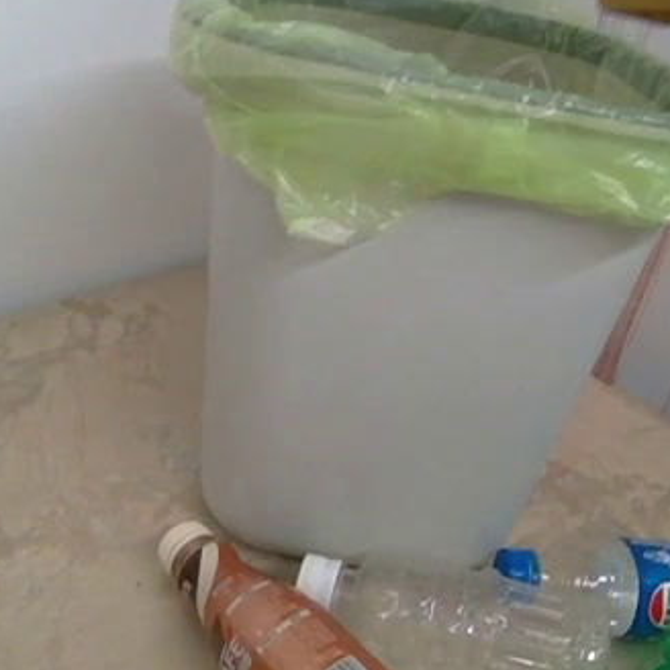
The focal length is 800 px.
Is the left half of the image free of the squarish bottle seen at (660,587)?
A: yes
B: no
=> A
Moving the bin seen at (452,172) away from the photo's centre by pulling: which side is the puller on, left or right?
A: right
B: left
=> A
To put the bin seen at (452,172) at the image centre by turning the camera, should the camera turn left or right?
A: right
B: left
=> A
